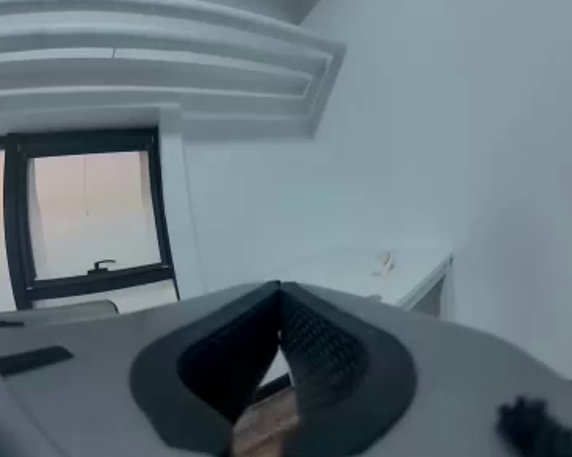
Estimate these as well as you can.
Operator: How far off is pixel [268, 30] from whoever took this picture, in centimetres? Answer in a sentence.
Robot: Pixel [268, 30] has a depth from the camera of 88 cm.
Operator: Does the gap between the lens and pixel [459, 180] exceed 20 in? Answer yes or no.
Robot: Yes.
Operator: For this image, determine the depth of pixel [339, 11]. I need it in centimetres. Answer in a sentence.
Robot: Seen from the camera, pixel [339, 11] lies at a depth of 106 cm.
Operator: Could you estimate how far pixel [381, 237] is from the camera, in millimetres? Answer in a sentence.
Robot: From the viewpoint of this photo, pixel [381, 237] is 1320 mm away.
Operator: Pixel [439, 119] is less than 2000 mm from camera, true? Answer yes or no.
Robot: Yes.
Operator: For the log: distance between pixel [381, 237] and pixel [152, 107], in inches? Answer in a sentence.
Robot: The real-world distance between pixel [381, 237] and pixel [152, 107] is approximately 57 in.
